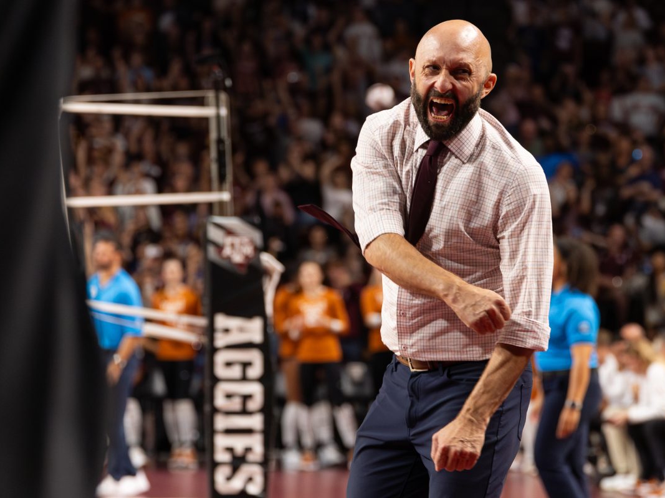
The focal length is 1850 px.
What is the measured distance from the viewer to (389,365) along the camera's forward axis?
17.1 feet

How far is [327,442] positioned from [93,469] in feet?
53.0

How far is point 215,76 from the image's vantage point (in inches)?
411

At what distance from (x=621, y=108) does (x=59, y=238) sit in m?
23.9

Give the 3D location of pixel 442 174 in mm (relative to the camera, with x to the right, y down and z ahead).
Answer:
(282, -190, 4734)

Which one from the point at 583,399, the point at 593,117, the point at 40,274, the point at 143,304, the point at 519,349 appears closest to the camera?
the point at 40,274

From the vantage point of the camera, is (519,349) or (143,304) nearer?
(519,349)

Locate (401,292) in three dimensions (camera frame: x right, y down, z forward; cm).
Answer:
(18, 11, 483)

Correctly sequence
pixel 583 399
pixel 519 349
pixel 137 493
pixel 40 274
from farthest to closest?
pixel 137 493 > pixel 583 399 > pixel 519 349 > pixel 40 274

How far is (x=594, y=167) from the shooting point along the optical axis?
76.3 feet

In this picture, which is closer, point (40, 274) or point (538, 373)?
point (40, 274)

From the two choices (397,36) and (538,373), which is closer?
(538,373)

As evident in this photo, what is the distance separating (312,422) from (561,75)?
1023 cm

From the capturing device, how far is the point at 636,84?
25.6 m

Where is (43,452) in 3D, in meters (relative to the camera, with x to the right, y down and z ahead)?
(-0.24, 0.17, 1.52)

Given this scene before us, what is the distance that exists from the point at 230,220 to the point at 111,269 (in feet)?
13.3

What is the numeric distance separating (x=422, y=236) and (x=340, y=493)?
31.9 feet

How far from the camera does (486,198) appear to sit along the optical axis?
4.63 meters

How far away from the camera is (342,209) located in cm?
2155

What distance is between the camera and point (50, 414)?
154 centimetres

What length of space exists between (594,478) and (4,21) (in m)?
15.2

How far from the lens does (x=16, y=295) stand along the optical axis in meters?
1.52

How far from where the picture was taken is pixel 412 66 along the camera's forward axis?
490cm
